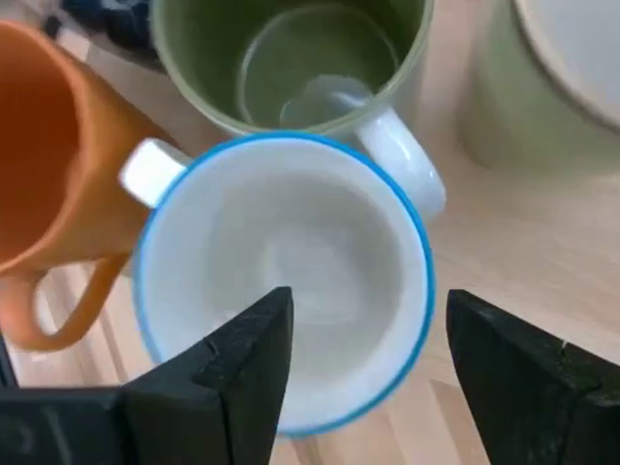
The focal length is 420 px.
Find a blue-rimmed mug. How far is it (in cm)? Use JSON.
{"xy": [282, 212], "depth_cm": 12.8}
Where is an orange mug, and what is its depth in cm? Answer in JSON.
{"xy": [30, 133], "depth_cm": 16.8}
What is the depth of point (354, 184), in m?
0.11
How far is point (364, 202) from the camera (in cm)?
11.5
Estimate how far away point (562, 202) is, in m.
0.21
